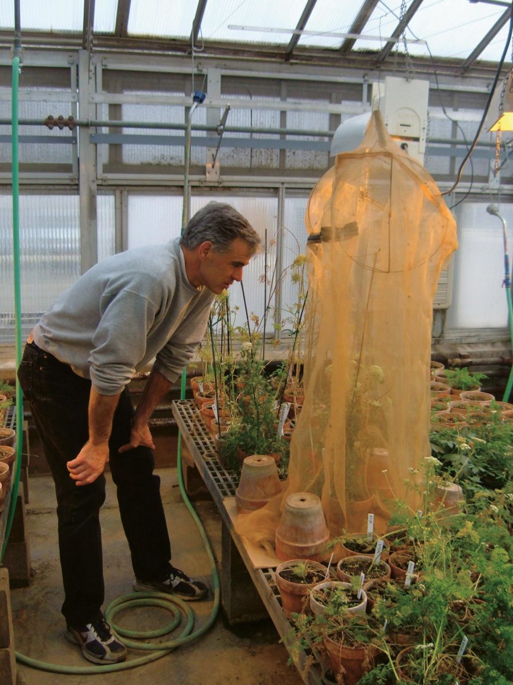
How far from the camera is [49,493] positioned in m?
3.56

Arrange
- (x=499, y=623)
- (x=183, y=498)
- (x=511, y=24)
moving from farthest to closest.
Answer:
(x=183, y=498) > (x=511, y=24) > (x=499, y=623)

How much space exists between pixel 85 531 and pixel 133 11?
10.2ft

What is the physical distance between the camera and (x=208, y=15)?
3.78 m

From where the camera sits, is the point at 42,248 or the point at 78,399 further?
the point at 42,248

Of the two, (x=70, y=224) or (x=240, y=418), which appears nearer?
(x=240, y=418)

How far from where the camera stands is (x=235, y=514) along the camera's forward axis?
2107 millimetres

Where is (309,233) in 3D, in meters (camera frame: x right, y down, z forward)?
(0.18, -0.37, 2.08)

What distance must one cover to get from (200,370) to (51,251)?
1.28m

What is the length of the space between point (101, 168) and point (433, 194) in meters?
2.83

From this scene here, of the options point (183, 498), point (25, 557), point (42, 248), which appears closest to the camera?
point (25, 557)

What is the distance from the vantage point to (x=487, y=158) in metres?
4.77

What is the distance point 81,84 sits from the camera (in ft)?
12.8

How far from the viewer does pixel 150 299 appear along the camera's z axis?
1856mm

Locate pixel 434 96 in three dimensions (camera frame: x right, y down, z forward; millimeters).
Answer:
(1336, -1844, 4574)

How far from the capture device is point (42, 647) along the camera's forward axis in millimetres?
2230

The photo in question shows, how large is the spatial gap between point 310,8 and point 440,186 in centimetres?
162

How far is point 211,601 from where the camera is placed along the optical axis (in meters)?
2.53

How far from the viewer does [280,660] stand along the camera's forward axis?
2.22 m

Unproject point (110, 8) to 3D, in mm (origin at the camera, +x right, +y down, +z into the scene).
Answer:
(-880, -2004, 3670)

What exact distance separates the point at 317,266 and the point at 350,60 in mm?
2950

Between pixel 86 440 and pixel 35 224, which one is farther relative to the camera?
pixel 35 224

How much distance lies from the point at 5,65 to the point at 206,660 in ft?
11.6
